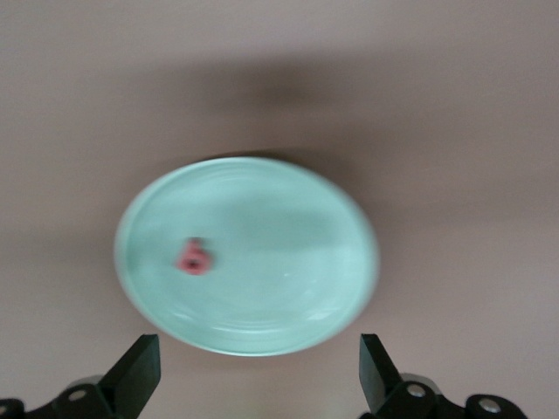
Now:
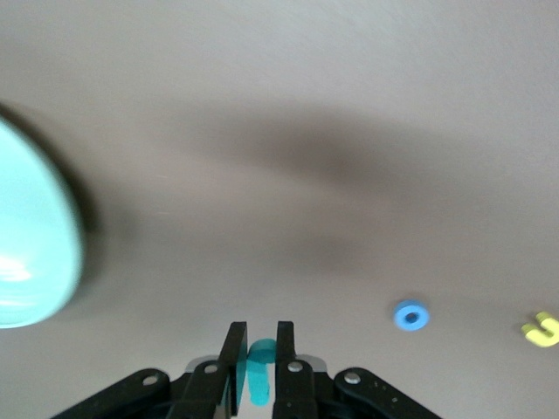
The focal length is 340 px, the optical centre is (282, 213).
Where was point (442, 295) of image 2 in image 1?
out of view
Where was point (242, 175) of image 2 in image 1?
[527, 135]
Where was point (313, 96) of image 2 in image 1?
out of view
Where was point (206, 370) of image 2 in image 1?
on the gripper
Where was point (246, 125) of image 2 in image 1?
[536, 83]
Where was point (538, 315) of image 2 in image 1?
out of view
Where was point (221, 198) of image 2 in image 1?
[504, 164]
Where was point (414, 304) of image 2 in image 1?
out of view
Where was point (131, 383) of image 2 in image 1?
on the gripper
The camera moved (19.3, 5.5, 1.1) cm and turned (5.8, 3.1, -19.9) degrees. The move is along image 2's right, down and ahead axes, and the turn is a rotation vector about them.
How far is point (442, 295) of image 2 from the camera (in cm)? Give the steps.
In image 1: out of view, so can't triangulate
Depth by eye ≈ 26.0 cm
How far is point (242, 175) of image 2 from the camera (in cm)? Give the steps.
In image 1: (527, 135)
Lens distortion: small
With the camera's turn undone = (527, 135) rotated by (-5.8, -3.1, 19.9) degrees = (505, 253)
Shift in x = 505 - 242 = 263 px
Pixels from centre = 505 - 282 = 223 px
Depth = (focal length * move right - pixels from centre * move ahead) / shift = (340 * 19.3 - 223 * 1.1) / 263 = (6562 - 245.3) / 263 = 6316.7 / 263 = 24.0 cm
